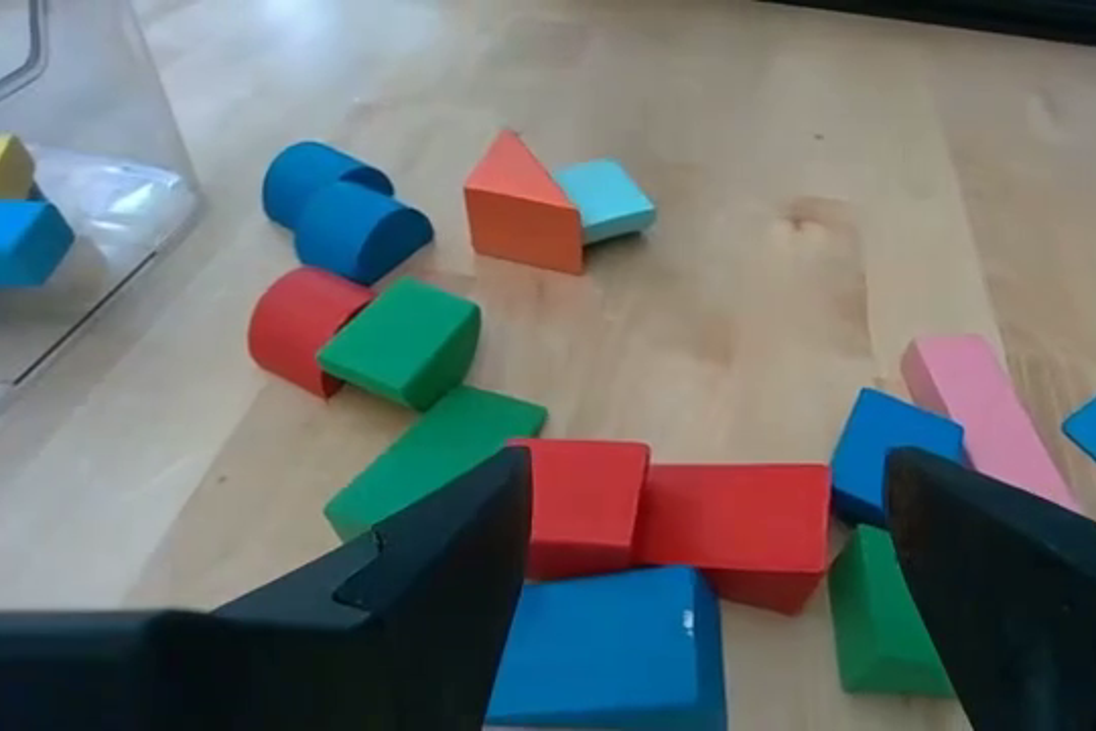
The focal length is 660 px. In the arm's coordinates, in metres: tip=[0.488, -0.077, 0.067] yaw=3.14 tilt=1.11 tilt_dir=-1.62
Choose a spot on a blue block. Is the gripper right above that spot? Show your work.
Blue block: at (603, 648)
Spot straight below the gripper: (671, 598)
Offset right in the picture ≈ -0.014 m
Offset up in the picture ≈ -0.009 m
Picture right, in the arm's axes = (cos(yaw), sin(yaw)) = (cos(3.14), sin(3.14)) = (-1.000, 0.002)
Picture up, in the arm's axes = (-sin(yaw), cos(yaw)) = (-0.002, -1.000)
Move = offset right × picture right + offset up × picture up = -0.014 × (-1.000, 0.002) + (-0.009) × (-0.002, -1.000) = (0.014, 0.009) m
Target = tip + move = (0.488, -0.077) + (0.014, 0.009) = (0.502, -0.068) m
Length of the move = √(0.014² + 0.009²) = 0.017 m
Lined up (within 0.02 m)? 0.017 < 0.02, so yes
